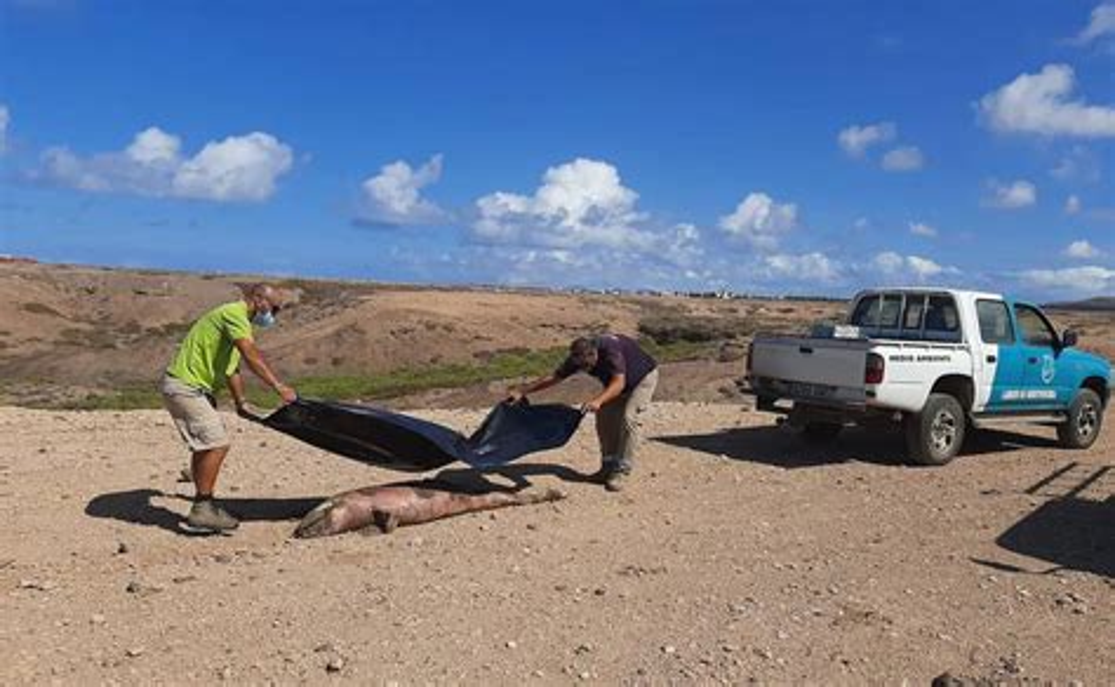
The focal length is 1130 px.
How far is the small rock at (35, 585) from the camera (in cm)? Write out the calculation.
Edge pixels: (19, 583), (51, 587)
True span ≈ 20.2 cm
Apparent span = √((51 - 19)² + (587 - 583)²) = 32 px
Distance from the camera = focal length · true span / apparent span = 1130 · 20.2 / 32 = 713.3 cm
